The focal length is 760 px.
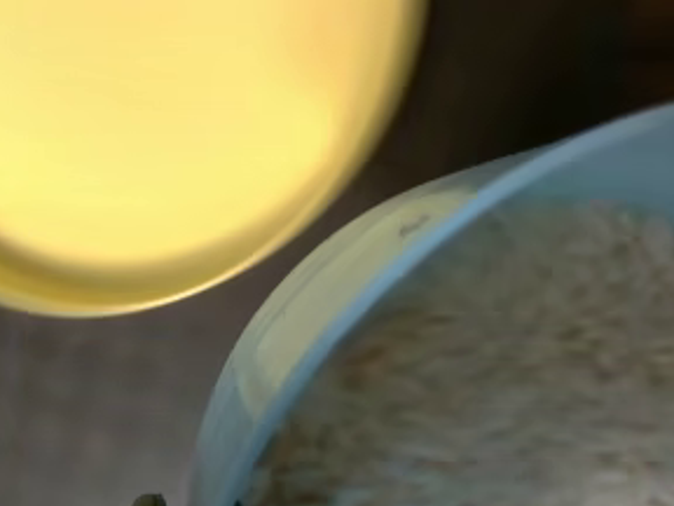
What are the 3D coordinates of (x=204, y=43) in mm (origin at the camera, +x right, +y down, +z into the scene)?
(-41, -64, 232)

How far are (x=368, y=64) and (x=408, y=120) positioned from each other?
21mm

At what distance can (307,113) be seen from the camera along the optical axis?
224mm

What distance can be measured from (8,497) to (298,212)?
0.132 metres

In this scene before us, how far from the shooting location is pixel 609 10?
0.229 m

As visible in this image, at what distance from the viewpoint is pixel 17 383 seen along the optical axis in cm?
23.2

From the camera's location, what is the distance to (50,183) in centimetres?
23.2

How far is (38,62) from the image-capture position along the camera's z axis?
23.5 centimetres

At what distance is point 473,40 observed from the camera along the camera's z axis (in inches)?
9.07

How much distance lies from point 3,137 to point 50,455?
10.5 cm

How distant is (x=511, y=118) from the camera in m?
0.228

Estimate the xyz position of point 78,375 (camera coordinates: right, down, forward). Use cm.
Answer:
(-8.2, 3.9, 23.0)

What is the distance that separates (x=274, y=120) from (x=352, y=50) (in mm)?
29

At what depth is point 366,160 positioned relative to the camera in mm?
229

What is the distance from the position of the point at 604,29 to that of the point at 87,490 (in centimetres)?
20.1

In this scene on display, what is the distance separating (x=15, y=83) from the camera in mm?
235

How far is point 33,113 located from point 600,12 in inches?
6.63

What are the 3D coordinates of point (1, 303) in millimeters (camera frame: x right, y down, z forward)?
(-101, 15, 215)
